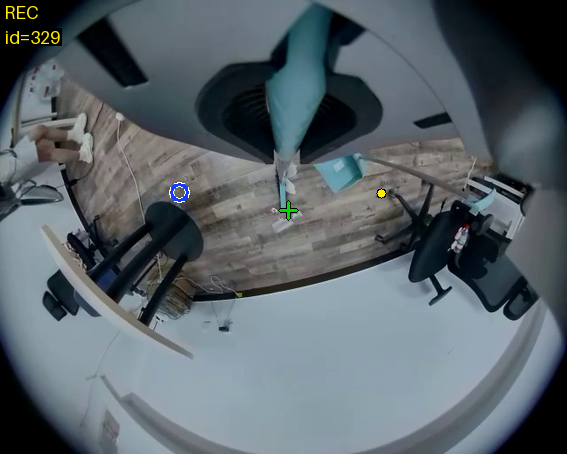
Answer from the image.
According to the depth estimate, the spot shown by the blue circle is 29 in from the camera.
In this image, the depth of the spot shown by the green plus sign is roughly 34 in.
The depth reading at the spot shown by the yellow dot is 32 in.
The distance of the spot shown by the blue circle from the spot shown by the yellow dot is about 55 in.
